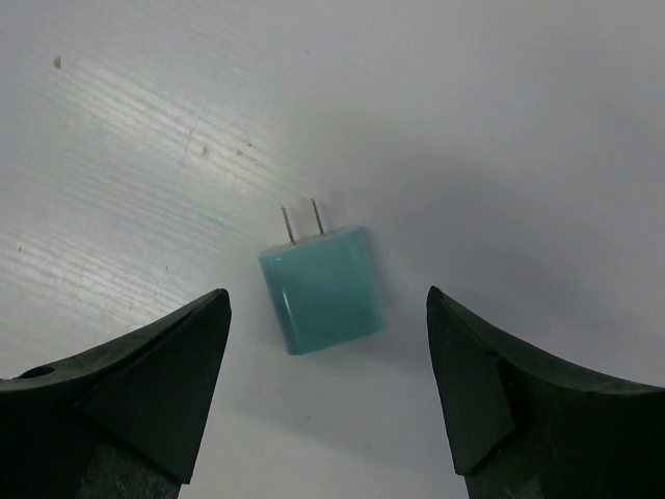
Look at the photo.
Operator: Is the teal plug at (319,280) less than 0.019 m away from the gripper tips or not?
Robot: yes
